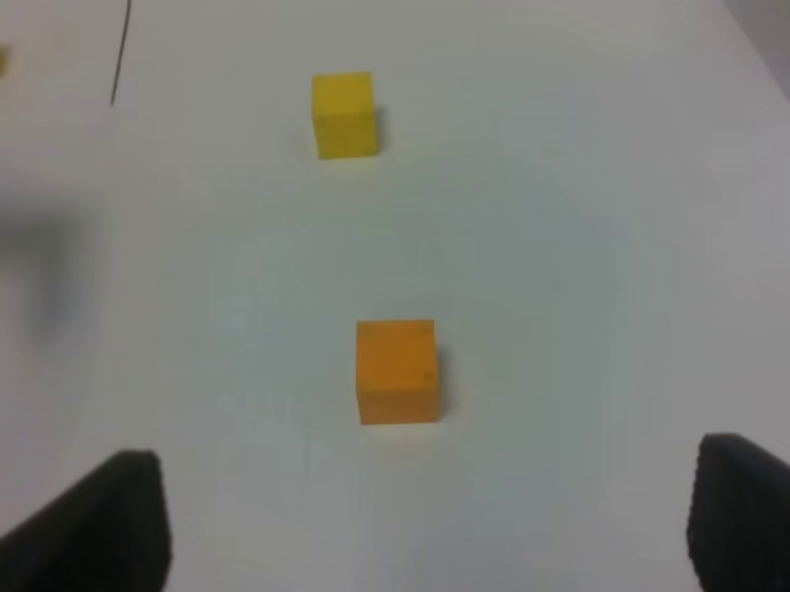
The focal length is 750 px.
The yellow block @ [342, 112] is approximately 4.1 cm in width.
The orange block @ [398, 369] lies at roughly 36.9 cm from the camera.
